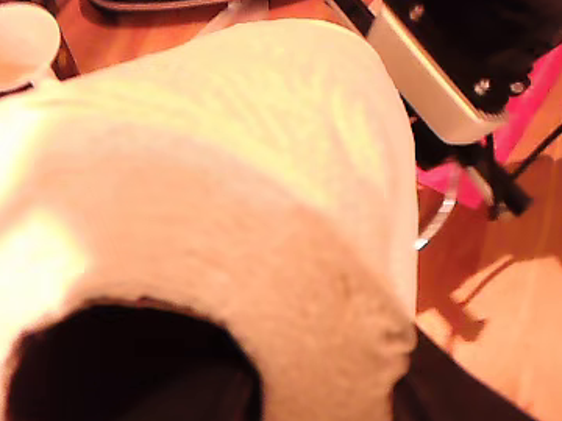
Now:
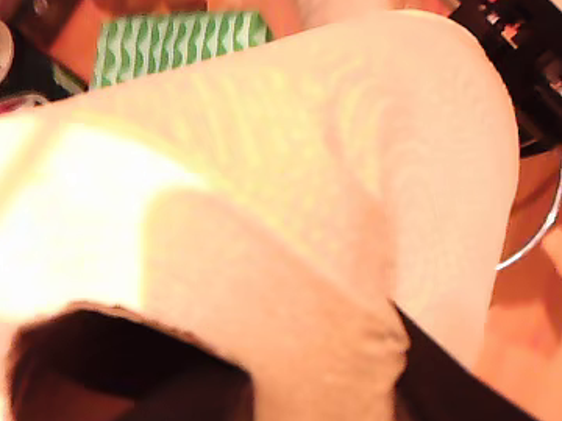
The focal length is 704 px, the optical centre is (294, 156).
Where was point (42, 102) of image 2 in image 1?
out of view
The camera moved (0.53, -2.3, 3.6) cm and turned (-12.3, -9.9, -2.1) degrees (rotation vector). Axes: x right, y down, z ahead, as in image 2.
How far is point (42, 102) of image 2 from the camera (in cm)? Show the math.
In image 1: out of view, so can't triangulate
Estimated depth ≈ 49.1 cm
